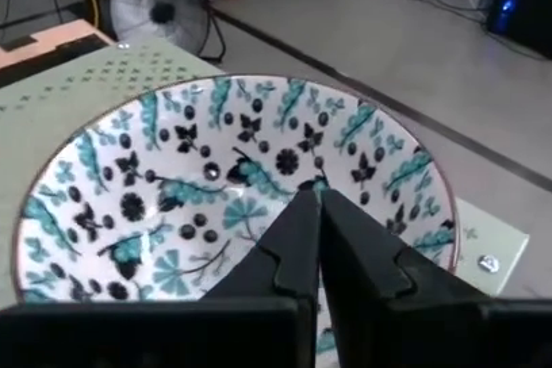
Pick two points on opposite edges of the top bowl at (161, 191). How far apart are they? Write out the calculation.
True size: about 12.2 cm
Edge pixels: (22, 209), (433, 161)
Size in pixels = sqrt((433 - 22)^2 + (209 - 161)^2) = 414 px
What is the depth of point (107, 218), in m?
0.151
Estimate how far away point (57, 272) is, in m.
0.122
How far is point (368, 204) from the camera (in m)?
0.162
